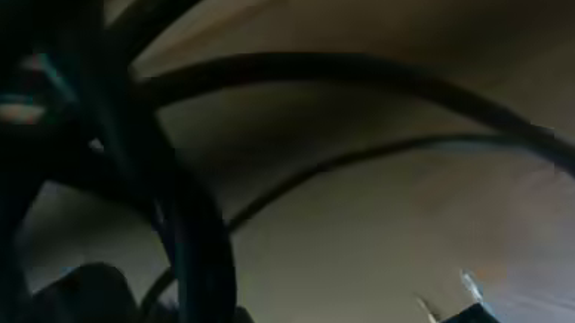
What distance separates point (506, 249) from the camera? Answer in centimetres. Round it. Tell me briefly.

The distance between the lens and point (506, 249) is 79 cm.

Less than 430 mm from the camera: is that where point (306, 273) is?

no

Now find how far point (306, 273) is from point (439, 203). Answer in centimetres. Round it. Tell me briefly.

Point (439, 203) and point (306, 273) are 29 cm apart.

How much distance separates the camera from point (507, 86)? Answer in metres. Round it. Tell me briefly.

The distance between the lens and point (507, 86) is 0.57 m.

